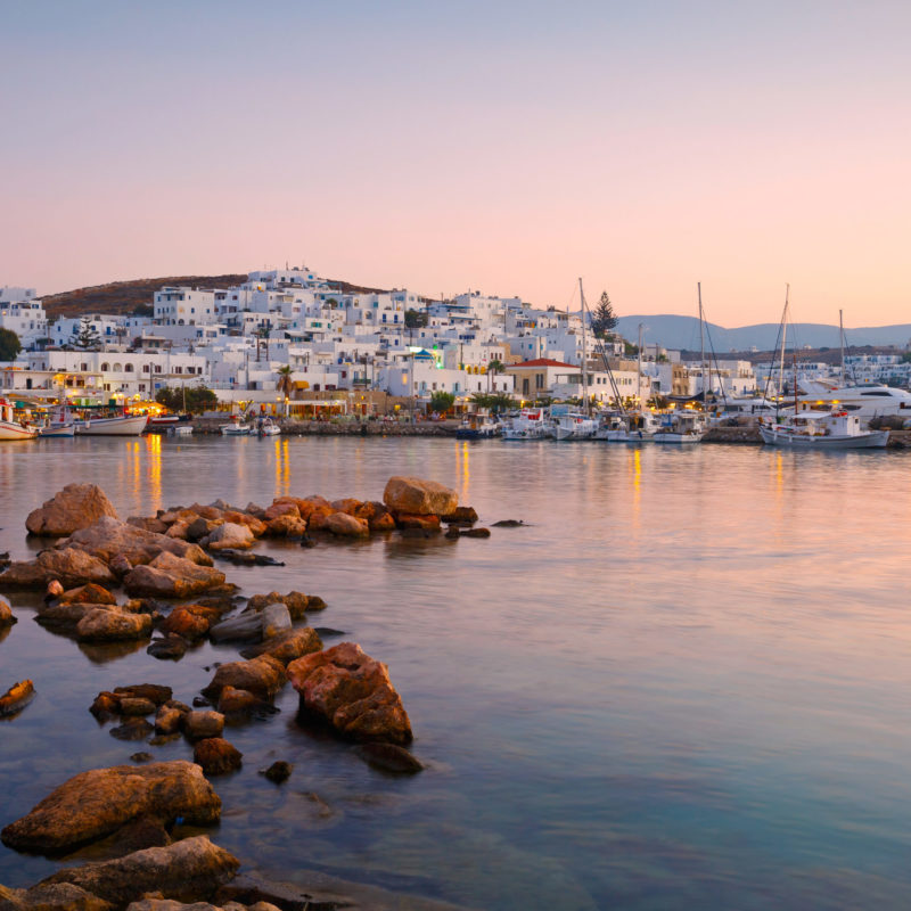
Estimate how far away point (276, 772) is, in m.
9.99
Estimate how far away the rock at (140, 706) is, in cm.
1162.5
